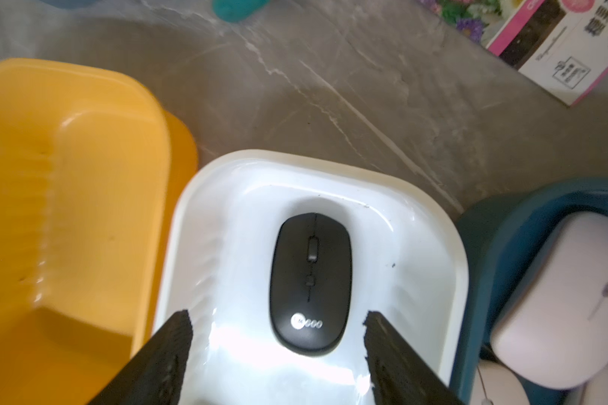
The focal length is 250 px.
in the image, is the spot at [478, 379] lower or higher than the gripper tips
Lower

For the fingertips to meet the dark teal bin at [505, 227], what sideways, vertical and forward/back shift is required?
112 millimetres right, then 16 millimetres up, then 36 millimetres forward

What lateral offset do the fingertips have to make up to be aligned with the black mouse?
26 millimetres right

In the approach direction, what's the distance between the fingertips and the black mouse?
Around 52 millimetres

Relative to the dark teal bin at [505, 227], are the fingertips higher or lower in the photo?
Lower

